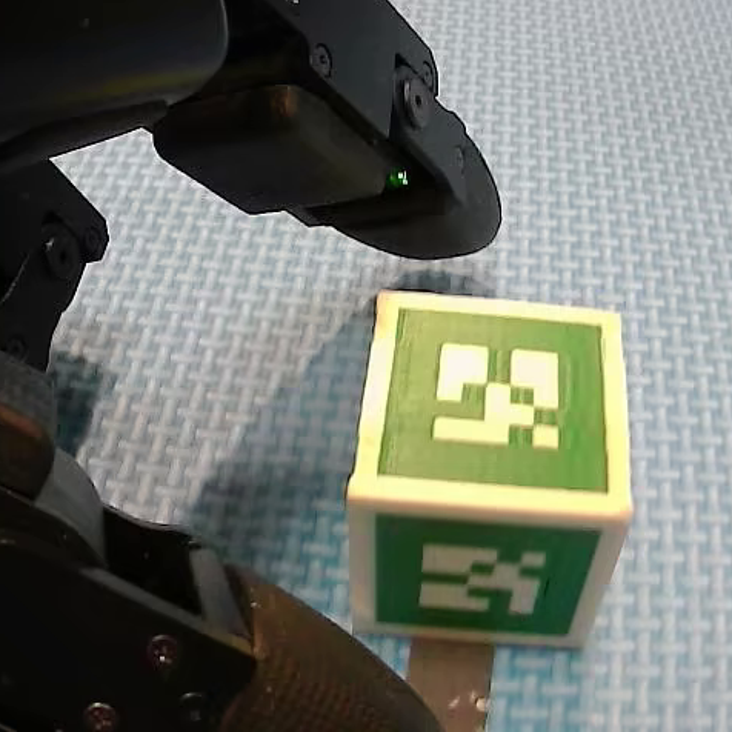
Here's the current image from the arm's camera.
A gripper closing on the green cube at x=488, y=492 needs an opening of about 3.2 cm.
Along its longest axis, the green cube at x=488, y=492 measures 4.6 cm.
In this image, the depth of the green cube at x=488, y=492 is roughly 11.7 cm.
